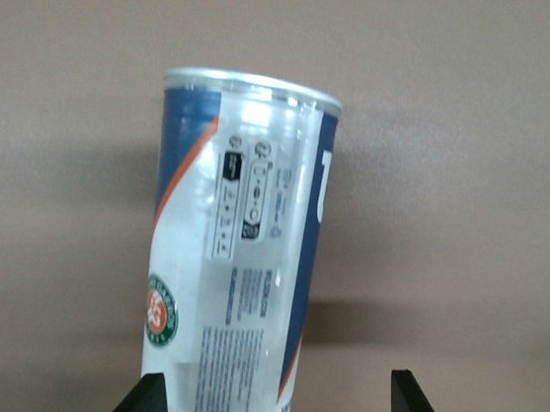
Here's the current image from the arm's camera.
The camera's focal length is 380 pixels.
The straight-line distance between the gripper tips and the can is 5.5 cm.
